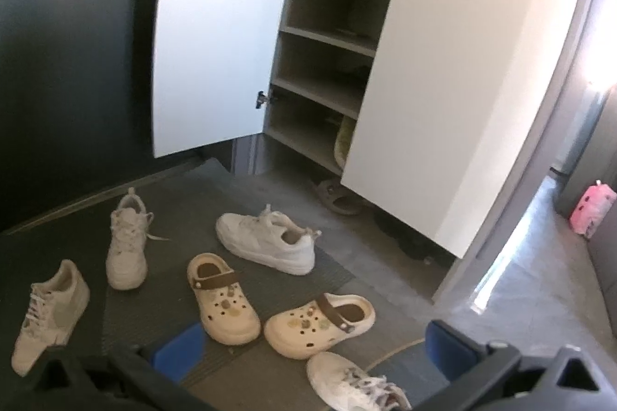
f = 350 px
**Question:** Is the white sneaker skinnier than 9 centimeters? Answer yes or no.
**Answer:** No

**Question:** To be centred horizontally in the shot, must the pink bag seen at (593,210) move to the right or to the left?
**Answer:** Left

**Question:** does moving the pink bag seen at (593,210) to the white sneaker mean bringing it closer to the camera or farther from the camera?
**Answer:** Closer

